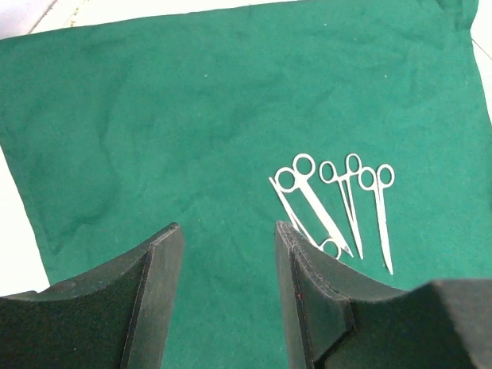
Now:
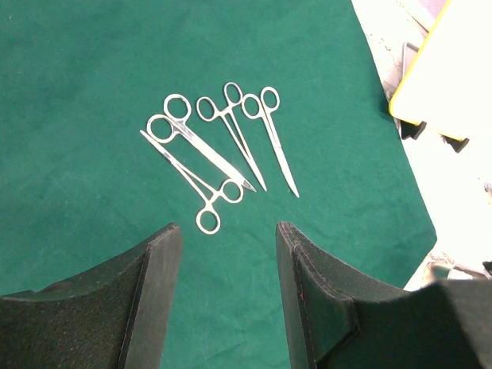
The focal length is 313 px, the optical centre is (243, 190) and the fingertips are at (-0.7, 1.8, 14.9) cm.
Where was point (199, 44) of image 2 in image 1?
[335, 117]
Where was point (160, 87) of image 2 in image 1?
[295, 145]
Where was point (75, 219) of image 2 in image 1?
[201, 236]
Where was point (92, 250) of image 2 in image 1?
[205, 266]
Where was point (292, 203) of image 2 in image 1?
[384, 278]
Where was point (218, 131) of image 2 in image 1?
[333, 193]
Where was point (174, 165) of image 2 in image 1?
[288, 213]
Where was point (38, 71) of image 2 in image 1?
[211, 116]
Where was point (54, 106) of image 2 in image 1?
[213, 144]
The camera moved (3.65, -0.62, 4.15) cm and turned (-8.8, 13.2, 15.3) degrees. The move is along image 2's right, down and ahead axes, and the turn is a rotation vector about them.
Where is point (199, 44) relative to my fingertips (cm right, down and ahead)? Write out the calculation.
In image 1: (335, 117)
Lens distortion: small
Without the rotation = (335, 117) rotated by (8.8, -13.2, -15.3) degrees = (235, 55)
Shift in x = 235 - 199 = 36 px
Pixels from centre = 235 - 243 = -8 px
Depth = (focal length × move right - pixels from centre × move ahead) / shift = (313 × 3.65 - (-8) × 4.15) / 36 = (1142.45 - (-33.2)) / 36 = 1175.65 / 36 = 32.7 cm
Right of the camera = (x - centre x) × depth / focal length = (199 - 243) × 32.7 / 313 = -4.6 cm
Down from the camera = (y - centre y) × depth / focal length = (44 - 190) × 32.7 / 313 = -15.3 cm
Offset = (right, down, depth) - fingertips = (-4.6, -15.3, 32.7) - (-0.7, 1.8, 14.9) = (-3.9, -17.1, 17.8) cm
Would closing now pinch that exact spot? no
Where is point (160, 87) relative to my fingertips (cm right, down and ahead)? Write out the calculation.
In image 1: (295, 145)
Lens distortion: small
Without the rotation = (295, 145) rotated by (8.8, -13.2, -15.3) degrees = (203, 92)
Shift in x = 203 - 160 = 43 px
Pixels from centre = 203 - 243 = -40 px
Depth = (focal length × move right - pixels from centre × move ahead) / shift = (313 × 3.65 - (-40) × 4.15) / 43 = (1142.45 - (-166)) / 43 = 1308.45 / 43 = 30.4 cm
Right of the camera = (x - centre x) × depth / focal length = (160 - 243) × 30.4 / 313 = -8.1 cm
Down from the camera = (y - centre y) × depth / focal length = (87 - 190) × 30.4 / 313 = -10.0 cm
Offset = (right, down, depth) - fingertips = (-8.1, -10.0, 30.4) - (-0.7, 1.8, 14.9) = (-7.4, -11.8, 15.5) cm
Would closing now pinch that exact spot? no
